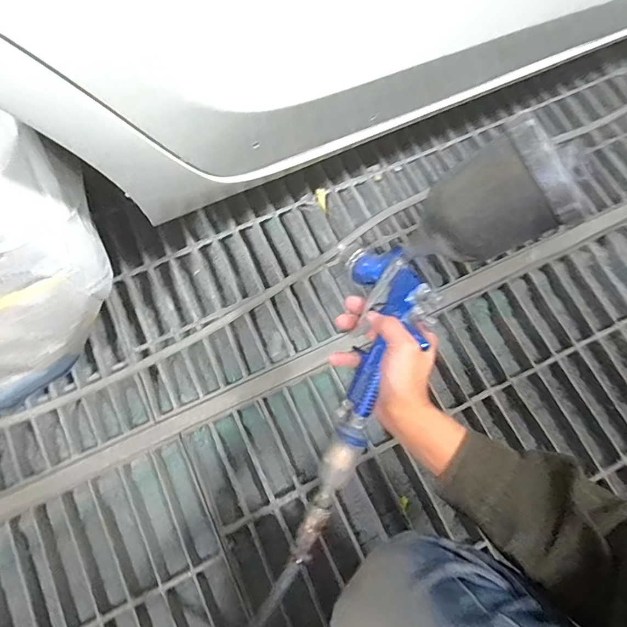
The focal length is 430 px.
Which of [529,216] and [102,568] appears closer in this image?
[529,216]

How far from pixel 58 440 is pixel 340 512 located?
1.481 ft

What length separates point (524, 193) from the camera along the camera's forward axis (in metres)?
0.343

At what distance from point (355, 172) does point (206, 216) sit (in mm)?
292

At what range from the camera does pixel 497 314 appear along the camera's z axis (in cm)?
75.4

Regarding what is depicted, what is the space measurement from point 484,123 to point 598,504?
0.752 meters

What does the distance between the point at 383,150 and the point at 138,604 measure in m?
0.845

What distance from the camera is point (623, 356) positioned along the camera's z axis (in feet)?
2.419

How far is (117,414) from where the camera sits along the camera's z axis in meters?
0.686

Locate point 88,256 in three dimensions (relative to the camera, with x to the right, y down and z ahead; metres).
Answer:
(-0.249, -0.063, 0.479)

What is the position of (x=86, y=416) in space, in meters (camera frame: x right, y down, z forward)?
(-0.363, 0.165, 0.689)

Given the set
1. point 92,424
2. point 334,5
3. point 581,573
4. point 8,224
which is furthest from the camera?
point 334,5

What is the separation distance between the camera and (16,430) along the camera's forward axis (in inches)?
26.66

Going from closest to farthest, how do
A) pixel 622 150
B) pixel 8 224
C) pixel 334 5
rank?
1. pixel 8 224
2. pixel 622 150
3. pixel 334 5

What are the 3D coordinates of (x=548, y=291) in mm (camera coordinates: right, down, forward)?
(418, -39, 768)

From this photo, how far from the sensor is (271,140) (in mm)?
754

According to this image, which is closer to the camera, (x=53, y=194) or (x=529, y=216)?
(x=529, y=216)

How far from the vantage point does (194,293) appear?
0.798m

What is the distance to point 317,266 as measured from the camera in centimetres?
76.4

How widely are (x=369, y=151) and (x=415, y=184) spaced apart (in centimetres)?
10.8

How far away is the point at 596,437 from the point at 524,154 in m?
0.568

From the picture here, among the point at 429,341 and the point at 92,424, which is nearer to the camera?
the point at 429,341

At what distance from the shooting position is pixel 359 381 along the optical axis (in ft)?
1.452
